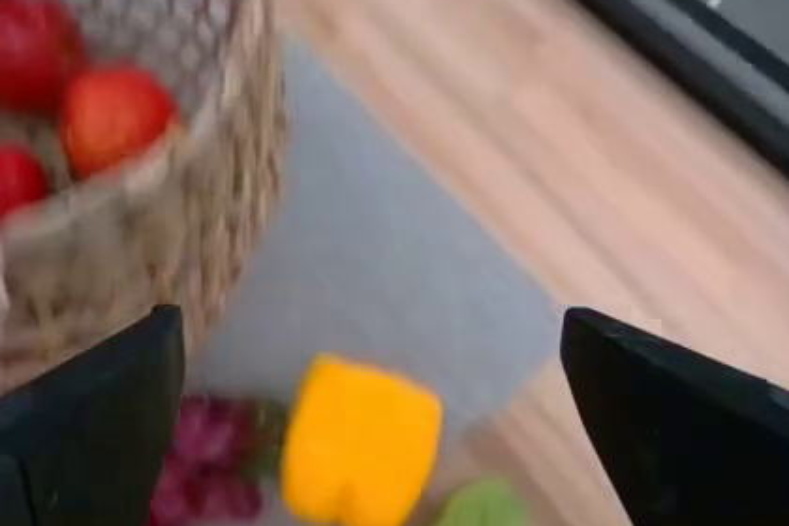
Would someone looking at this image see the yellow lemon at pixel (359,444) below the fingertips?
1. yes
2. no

1

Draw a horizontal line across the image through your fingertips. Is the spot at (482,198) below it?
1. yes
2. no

2

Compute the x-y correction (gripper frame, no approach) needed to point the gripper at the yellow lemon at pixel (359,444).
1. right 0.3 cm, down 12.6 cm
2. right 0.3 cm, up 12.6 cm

1

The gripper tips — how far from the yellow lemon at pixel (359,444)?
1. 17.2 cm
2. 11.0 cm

1

